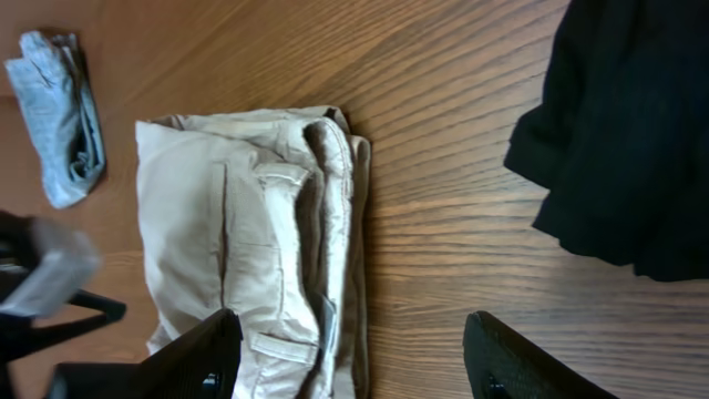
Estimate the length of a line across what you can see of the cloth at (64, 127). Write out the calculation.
Physical size ~ 25.8 cm
Endpoints: (34, 31), (86, 195)
Apparent size = sqrt((86 - 34)**2 + (195 - 31)**2) = 172 px
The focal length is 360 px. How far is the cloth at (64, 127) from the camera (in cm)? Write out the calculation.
Depth = focal length * physical size / apparent size = 360 * 25.8 / 172 = 54.0 cm
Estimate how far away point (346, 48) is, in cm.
27.7
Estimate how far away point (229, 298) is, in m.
0.29
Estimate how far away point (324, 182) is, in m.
0.25
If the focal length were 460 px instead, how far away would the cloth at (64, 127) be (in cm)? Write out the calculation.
Depth = focal length * physical size / apparent size = 460 * 25.8 / 172 = 69.0 cm
